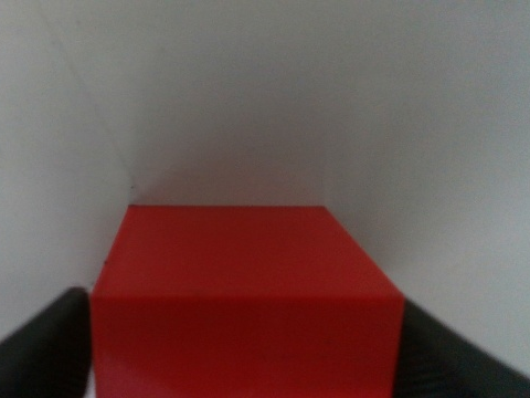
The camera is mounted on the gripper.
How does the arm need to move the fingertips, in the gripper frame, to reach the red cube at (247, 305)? 0.1 inches to the right; 1.0 inches up; 1.1 inches back
